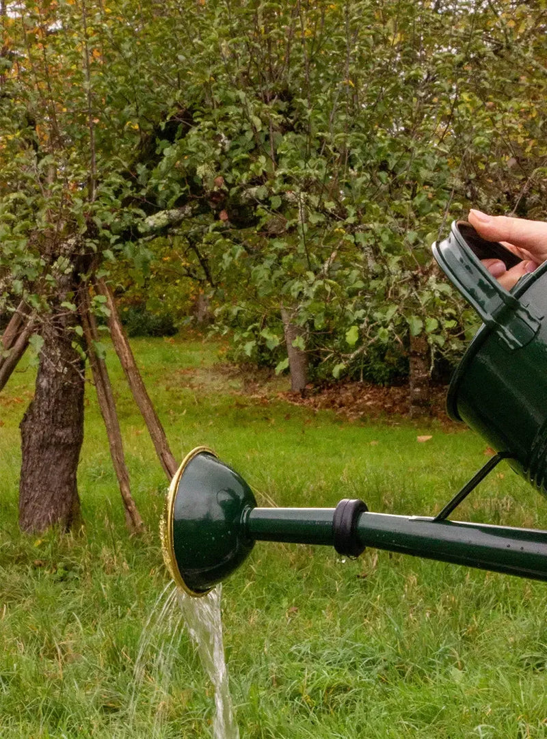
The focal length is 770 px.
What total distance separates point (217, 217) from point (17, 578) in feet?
7.73

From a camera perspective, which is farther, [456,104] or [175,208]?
[175,208]

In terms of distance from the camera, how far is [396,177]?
140 inches

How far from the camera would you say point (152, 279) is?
21.5 feet

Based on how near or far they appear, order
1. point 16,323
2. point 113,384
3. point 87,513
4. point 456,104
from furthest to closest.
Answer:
point 113,384
point 87,513
point 16,323
point 456,104

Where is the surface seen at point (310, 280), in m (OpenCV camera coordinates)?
(0.16, -0.39, 3.34)

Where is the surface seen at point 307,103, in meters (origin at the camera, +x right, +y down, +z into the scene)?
(0.16, -1.26, 3.62)

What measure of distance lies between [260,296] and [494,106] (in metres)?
2.08

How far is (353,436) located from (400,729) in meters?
6.57

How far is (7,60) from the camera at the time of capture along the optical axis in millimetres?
4266

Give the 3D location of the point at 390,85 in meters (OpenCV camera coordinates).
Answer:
(0.60, -1.46, 3.94)

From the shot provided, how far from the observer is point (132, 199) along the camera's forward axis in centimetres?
473

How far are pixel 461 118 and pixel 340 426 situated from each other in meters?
6.78

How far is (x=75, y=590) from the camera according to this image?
4051 mm

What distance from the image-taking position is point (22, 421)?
5.12 m

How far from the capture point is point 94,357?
457 cm

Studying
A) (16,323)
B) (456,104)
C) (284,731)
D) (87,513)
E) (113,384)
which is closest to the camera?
(284,731)

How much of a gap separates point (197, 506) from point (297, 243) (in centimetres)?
301

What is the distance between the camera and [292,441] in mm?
8844

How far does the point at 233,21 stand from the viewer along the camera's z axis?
365 cm

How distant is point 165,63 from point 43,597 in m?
2.95

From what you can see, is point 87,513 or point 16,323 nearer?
point 16,323
